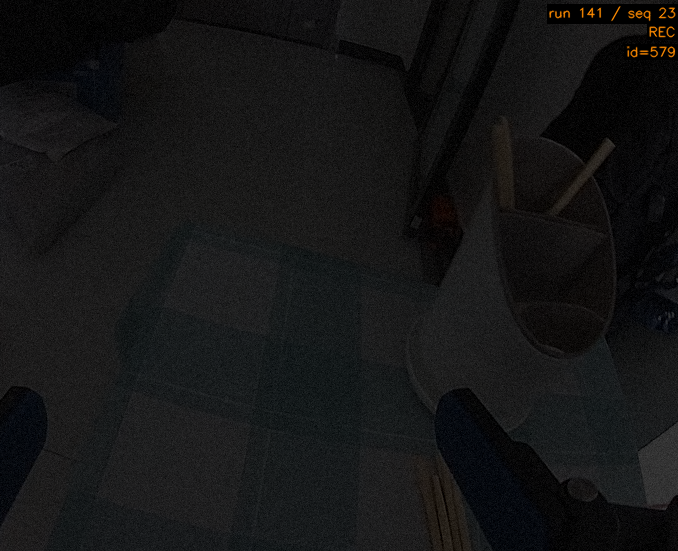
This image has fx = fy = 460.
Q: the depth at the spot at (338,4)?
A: approx. 208.9 cm
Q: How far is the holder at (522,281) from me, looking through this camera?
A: approx. 29.3 cm
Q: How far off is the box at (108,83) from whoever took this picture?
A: approx. 103.3 cm
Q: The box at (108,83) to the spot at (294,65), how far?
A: approx. 109.0 cm
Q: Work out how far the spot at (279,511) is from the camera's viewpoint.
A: approx. 23.5 cm
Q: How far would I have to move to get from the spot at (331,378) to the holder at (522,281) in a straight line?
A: approx. 14.7 cm
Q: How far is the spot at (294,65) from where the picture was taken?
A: approx. 193.7 cm
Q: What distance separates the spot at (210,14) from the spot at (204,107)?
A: approx. 111.1 cm
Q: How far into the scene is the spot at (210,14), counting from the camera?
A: approx. 210.4 cm
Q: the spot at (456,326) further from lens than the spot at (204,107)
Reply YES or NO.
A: NO
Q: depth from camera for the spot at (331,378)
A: approx. 31.2 cm
